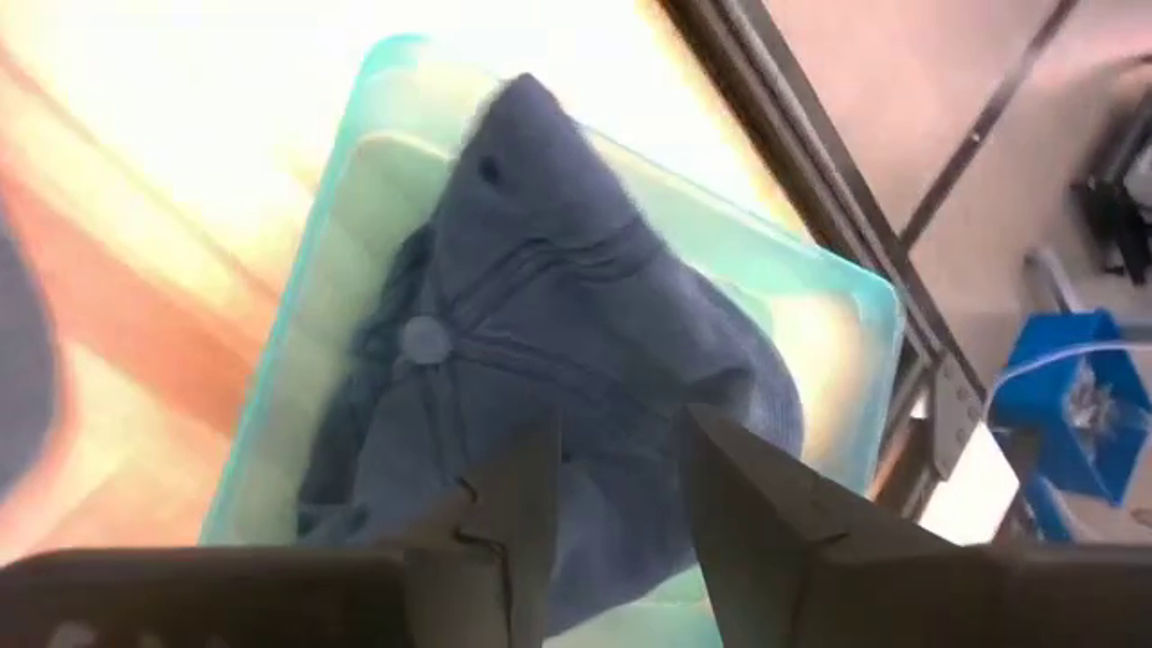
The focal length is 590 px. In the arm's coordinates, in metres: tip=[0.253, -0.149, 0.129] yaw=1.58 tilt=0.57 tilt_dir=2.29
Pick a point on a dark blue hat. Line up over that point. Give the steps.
Dark blue hat: pixel (542, 324)
Going straight down, the gripper lands at: (472, 378)
Offset right in the image ≈ 0.020 m
Offset up in the image ≈ 0.019 m
Image right, in the arm's axes = (cos(yaw), sin(yaw)) = (cos(1.58), sin(1.58)) = (-0.009, 1.000)
Image up, in the arm's axes = (-sin(yaw), cos(yaw)) = (-1.000, -0.009)
Move = offset right × image right + offset up × image up = 0.020 × (-0.009, 1.000) + 0.019 × (-1.000, -0.009) = (-0.019, 0.020) m
New position = tip + move = (0.253, -0.149) + (-0.019, 0.020) = (0.234, -0.129) m
Distance to move = √((-0.019)² + 0.020²) = 0.028 m
Lined up before the move (within 0.02 m)? 0.028 ≥ 0.02, so no
